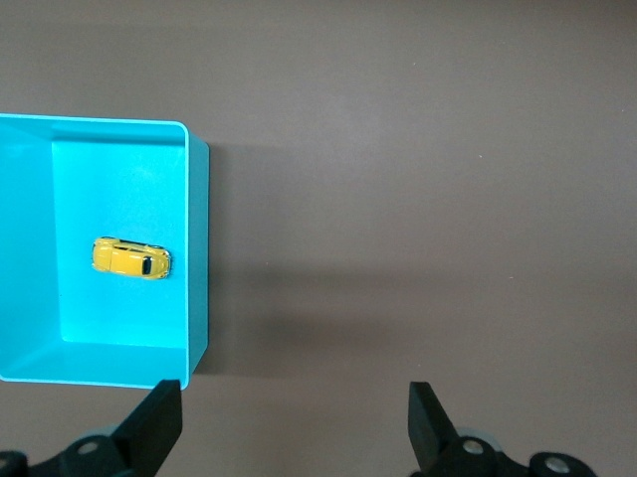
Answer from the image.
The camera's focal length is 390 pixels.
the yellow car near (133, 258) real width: 1.9 inches
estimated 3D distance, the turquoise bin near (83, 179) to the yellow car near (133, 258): 5.5 inches
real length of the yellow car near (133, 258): 4.0 inches
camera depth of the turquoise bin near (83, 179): 21.0 inches
